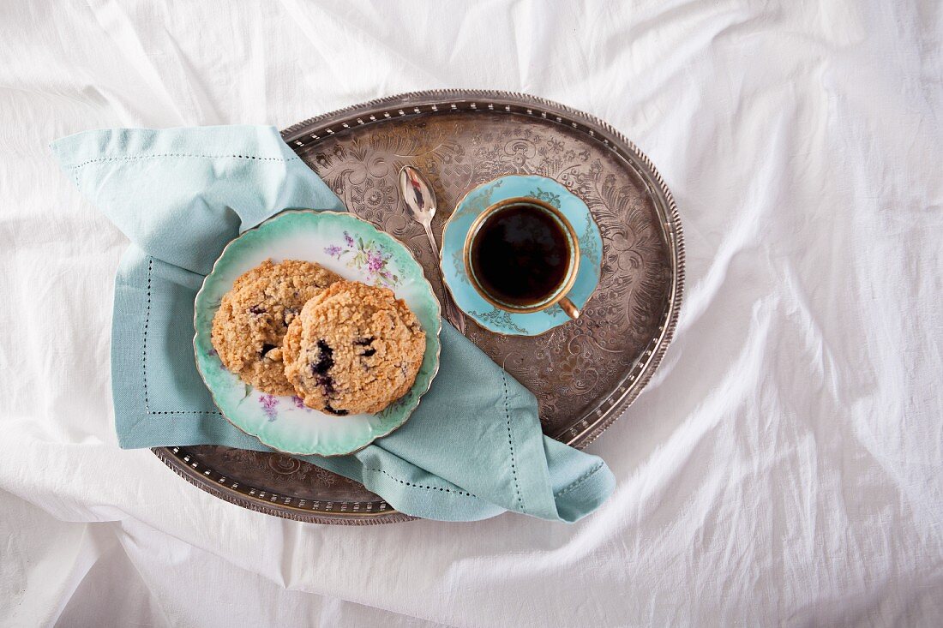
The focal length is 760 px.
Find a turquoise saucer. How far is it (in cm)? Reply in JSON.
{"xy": [490, 199], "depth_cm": 58.9}
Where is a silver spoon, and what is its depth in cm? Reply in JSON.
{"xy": [424, 217], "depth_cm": 60.1}
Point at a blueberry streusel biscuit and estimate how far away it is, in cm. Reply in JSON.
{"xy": [354, 349], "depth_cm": 54.3}
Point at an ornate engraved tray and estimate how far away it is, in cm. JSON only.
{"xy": [455, 165], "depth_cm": 60.7}
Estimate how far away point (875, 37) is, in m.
0.660
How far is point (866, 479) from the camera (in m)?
0.661
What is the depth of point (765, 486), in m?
0.662
